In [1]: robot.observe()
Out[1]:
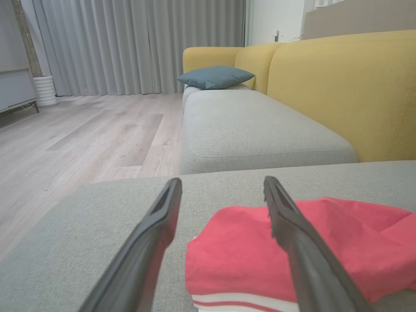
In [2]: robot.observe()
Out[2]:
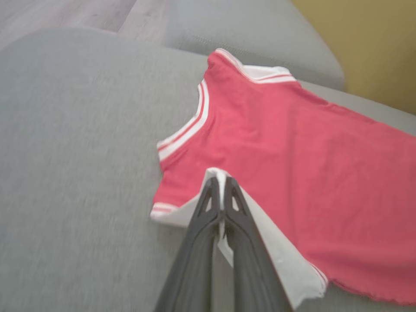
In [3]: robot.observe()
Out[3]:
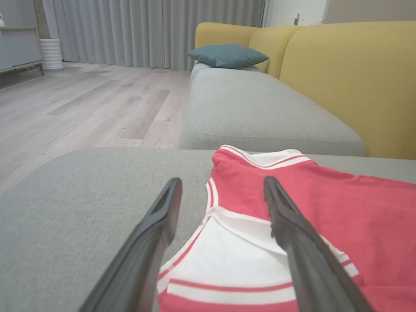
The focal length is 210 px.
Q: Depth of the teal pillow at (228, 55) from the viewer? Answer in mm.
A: 1560 mm
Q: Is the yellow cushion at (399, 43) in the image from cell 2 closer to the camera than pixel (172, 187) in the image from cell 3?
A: no
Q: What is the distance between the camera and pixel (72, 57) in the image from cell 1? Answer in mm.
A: 3333 mm
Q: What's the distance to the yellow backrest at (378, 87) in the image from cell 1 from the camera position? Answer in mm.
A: 606 mm
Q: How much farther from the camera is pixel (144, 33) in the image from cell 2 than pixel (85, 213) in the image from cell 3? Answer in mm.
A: 931 mm
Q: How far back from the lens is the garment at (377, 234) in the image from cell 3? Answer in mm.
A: 220 mm
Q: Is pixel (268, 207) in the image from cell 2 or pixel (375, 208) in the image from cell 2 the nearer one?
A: pixel (268, 207) in the image from cell 2
